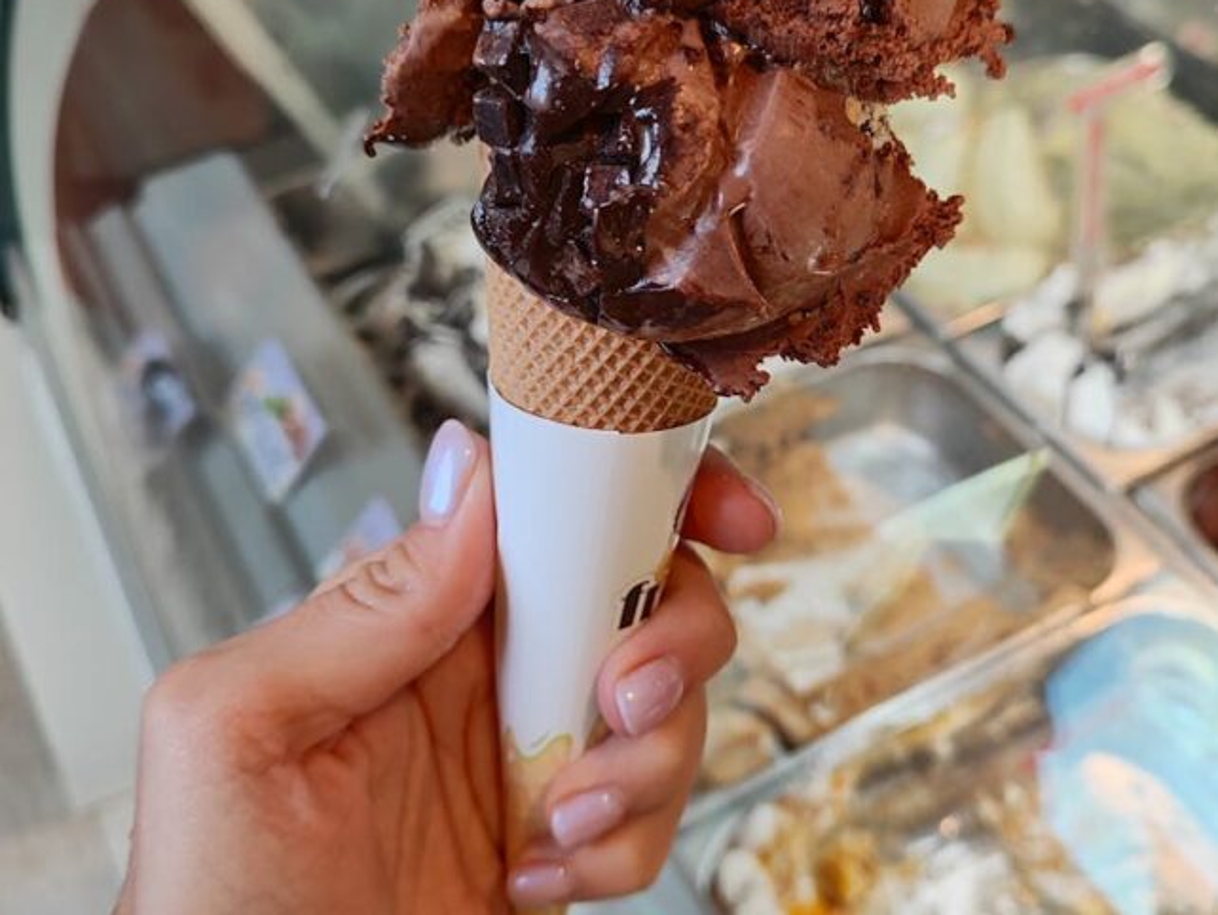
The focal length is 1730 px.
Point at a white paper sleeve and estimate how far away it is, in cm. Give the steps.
Pixel: (577, 562)
Edges: (532, 756), (604, 429)
Size in pixels = √((604 − 532)² + (756 − 429)²) = 335 px
Actual size ≈ 6.2 cm
Depth = focal length × actual size ÷ size in pixels = 1730 × 6.2 ÷ 335 = 32.0 cm
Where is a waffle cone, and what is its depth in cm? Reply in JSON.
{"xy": [572, 397], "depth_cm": 29.0}
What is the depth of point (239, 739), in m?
0.325
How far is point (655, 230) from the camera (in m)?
0.244
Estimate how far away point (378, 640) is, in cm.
33.2
